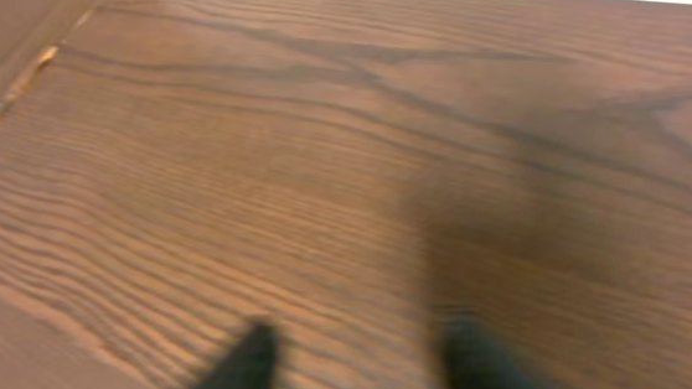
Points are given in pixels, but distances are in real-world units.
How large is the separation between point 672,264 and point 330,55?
0.266 m

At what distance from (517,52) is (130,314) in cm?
31.9

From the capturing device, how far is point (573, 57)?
27.1 cm

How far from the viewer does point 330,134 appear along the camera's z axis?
29.1 cm

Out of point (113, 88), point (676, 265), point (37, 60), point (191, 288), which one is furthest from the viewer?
point (37, 60)

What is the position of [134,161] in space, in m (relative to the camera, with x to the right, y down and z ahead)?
(-0.169, -0.026, 0.325)

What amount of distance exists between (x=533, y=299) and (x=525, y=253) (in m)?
0.025

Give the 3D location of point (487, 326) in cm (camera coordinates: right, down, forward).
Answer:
(7.5, 7.0, 21.0)

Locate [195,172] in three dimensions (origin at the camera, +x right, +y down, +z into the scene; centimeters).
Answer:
(-11.3, -1.6, 30.5)

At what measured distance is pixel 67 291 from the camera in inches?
11.15

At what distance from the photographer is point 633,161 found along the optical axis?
0.230 metres

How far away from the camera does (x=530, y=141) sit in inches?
9.90

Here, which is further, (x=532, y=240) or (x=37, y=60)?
(x=37, y=60)

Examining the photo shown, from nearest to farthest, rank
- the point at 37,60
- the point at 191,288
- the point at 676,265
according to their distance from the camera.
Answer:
the point at 676,265 → the point at 191,288 → the point at 37,60

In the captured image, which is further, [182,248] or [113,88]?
[113,88]

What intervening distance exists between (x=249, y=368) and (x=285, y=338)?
176mm

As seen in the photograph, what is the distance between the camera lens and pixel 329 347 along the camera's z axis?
0.225 metres

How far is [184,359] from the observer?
242 mm

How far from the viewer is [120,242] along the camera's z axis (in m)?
0.292

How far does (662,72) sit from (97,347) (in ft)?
1.321

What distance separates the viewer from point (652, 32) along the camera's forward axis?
26.5 centimetres

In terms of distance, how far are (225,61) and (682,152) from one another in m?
0.340
